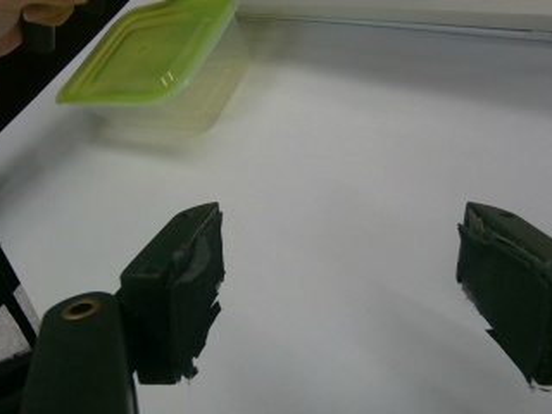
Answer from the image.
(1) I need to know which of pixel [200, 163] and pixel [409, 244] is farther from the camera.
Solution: It would be pixel [200, 163].
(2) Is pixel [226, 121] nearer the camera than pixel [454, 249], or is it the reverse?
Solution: Should be pixel [454, 249].
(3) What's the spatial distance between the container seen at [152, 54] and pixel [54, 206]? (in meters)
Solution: About 0.158 m.
